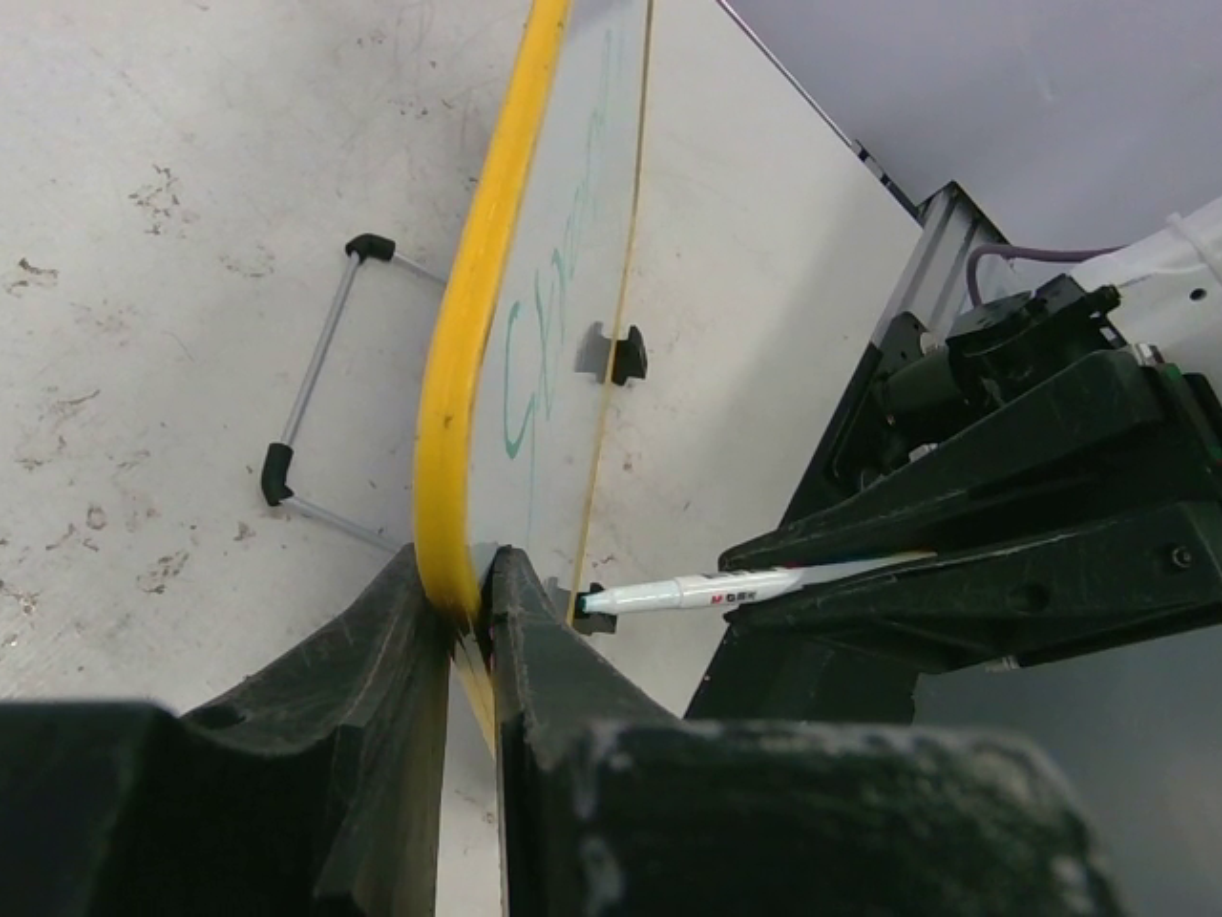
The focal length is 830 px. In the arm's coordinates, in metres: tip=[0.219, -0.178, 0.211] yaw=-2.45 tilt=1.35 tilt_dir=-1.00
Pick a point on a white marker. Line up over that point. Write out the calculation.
White marker: at (715, 591)
Spot straight below the gripper: (228, 711)
Gap right in the picture ≈ 0.109 m
Gap up in the picture ≈ 0.024 m
Picture right, in the arm's axes = (cos(yaw), sin(yaw)) = (cos(-2.45), sin(-2.45)) = (-0.770, -0.638)
Picture up, in the arm's axes = (-sin(yaw), cos(yaw)) = (0.638, -0.770)
Move = gap right * picture right + gap up * picture up = 0.109 * (-0.770, -0.638) + 0.024 * (0.638, -0.770) = (-0.069, -0.088) m
New position = tip + move = (0.219, -0.178) + (-0.069, -0.088) = (0.150, -0.266) m
Length of the move = sqrt((-0.069)^2 + (-0.088)^2) = 0.112 m
Lined up to begin with (within 0.02 m)? 0.112 >= 0.02, so no
